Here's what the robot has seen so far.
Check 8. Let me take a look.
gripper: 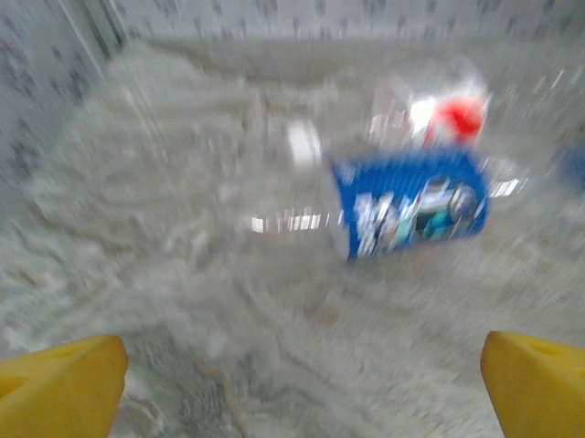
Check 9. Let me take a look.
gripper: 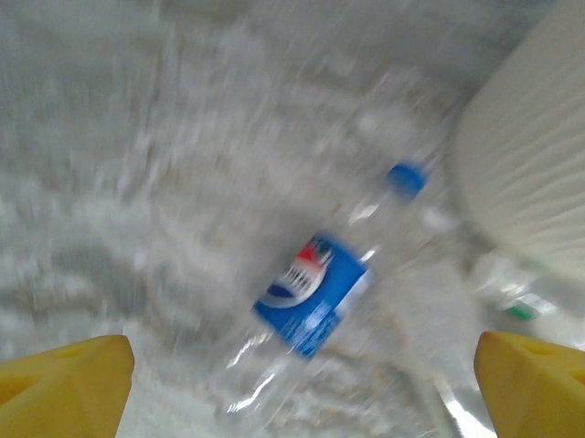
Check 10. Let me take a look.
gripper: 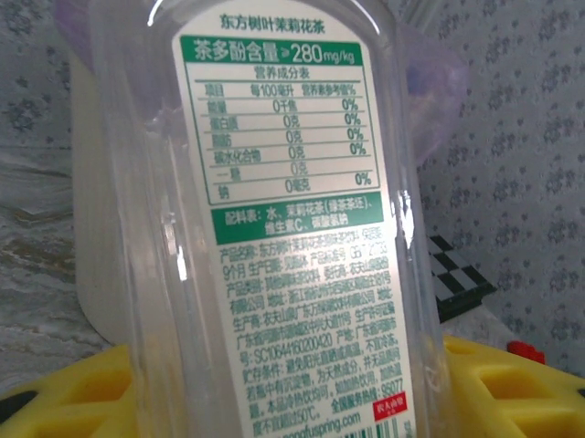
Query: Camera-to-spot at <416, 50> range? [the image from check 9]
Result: About 37.2 cm
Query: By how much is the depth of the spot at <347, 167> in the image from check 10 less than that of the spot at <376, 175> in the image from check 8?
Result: 12.1 cm
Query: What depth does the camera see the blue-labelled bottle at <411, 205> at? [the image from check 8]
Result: About 18.3 cm
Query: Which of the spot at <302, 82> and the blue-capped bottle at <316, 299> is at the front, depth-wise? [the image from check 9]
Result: The blue-capped bottle at <316, 299>
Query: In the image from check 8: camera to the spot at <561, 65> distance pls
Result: About 32.6 cm
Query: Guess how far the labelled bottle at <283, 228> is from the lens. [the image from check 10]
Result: About 5.9 cm
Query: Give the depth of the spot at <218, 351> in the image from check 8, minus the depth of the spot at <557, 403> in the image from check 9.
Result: 13.4 cm
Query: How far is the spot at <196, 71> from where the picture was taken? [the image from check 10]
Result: About 5.6 cm
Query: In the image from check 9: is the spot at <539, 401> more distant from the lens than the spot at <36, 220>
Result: No
